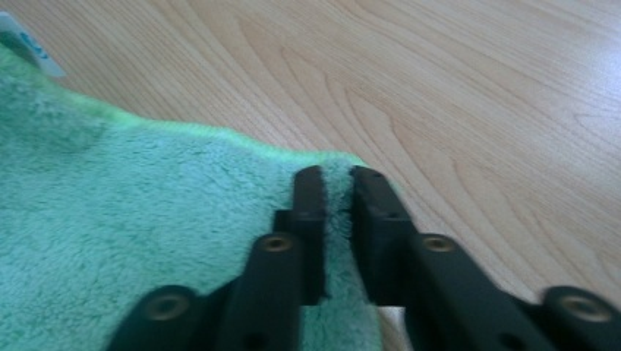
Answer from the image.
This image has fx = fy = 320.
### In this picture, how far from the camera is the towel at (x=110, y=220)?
3.7 in.

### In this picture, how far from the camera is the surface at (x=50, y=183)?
3.9 in.

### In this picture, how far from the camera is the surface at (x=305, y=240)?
2.9 in.

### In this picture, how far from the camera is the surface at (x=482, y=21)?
6.1 in.

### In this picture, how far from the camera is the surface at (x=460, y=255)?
2.6 in.

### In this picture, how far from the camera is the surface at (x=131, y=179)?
3.9 in.

